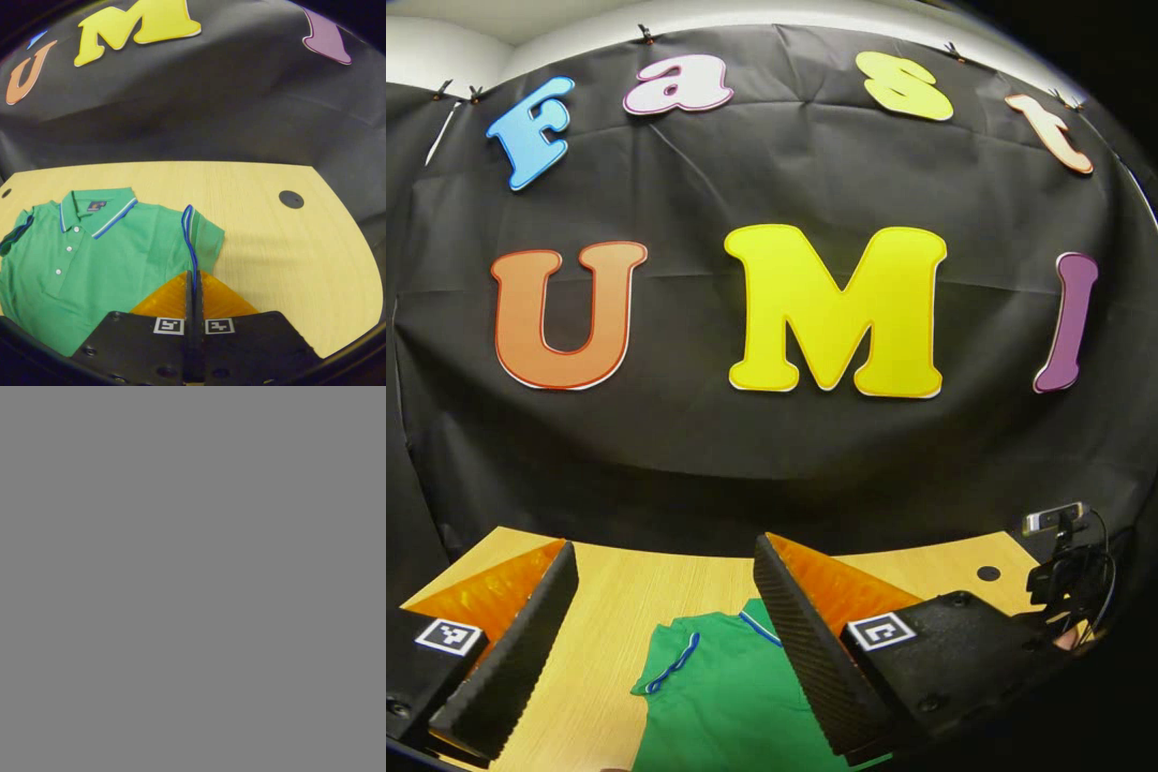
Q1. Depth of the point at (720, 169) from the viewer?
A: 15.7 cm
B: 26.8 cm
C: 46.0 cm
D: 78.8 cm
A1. C

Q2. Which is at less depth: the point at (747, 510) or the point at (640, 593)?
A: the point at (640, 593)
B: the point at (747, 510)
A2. A

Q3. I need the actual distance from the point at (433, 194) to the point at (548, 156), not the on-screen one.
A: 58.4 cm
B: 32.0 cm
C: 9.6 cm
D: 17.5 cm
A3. B

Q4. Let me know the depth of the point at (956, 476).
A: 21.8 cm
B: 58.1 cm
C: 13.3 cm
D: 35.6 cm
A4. B

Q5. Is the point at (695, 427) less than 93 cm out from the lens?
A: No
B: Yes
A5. B

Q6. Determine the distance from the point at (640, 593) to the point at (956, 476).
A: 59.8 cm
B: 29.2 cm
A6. A

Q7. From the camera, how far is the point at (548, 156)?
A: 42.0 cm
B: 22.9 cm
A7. A

